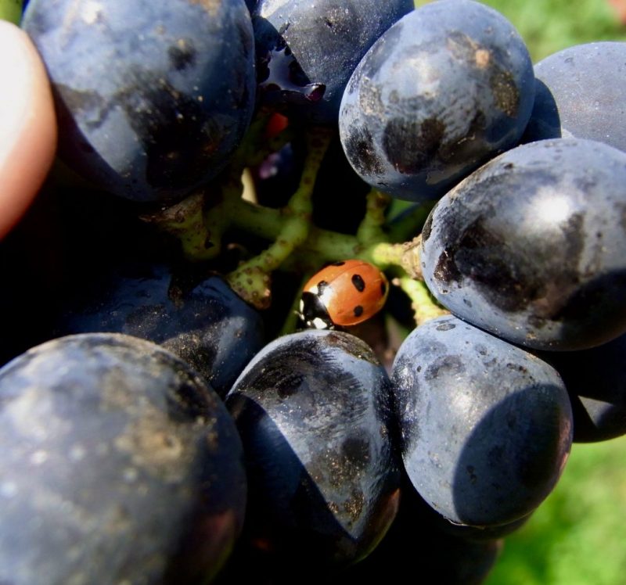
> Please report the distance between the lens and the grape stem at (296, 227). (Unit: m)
0.081 m
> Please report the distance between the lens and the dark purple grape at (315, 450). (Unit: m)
0.068 m
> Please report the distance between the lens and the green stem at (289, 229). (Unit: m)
0.081 m
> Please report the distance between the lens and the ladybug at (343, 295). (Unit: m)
0.079 m
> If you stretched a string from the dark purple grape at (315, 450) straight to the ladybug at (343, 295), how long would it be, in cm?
1.6 cm
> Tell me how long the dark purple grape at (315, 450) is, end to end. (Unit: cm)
1.7 cm
